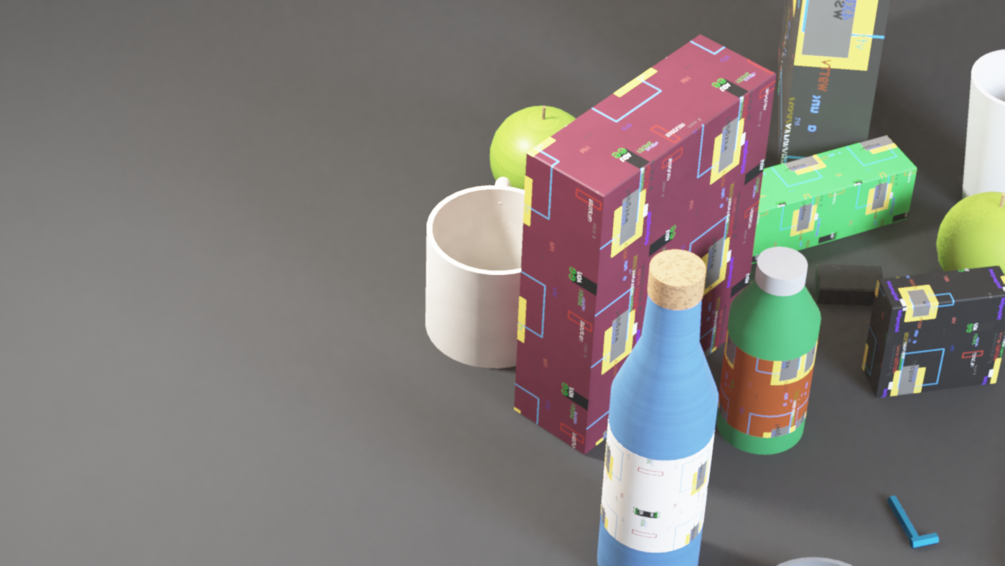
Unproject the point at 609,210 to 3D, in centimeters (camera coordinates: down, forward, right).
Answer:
(-4.2, 139.7, 6.1)

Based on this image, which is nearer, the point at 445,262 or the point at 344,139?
the point at 445,262

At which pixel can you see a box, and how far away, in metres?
(936, 331), 1.538 metres

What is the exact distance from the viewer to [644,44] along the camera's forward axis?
1852 mm

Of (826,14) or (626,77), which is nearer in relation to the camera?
(826,14)

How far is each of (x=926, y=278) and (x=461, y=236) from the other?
303mm

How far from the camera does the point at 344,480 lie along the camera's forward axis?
1499 mm

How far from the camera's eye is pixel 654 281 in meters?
1.301

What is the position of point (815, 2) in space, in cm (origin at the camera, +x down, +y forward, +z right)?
(-18.7, 162.7, 20.9)

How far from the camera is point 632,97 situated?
145.4 centimetres

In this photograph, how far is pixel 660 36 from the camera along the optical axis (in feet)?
6.101

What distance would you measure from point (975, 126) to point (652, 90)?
1.009 ft

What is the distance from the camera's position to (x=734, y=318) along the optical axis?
1.479 m

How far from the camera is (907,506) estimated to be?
4.914ft

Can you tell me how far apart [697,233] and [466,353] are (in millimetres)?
179

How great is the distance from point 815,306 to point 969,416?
14.9 centimetres

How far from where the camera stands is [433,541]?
146.4 centimetres
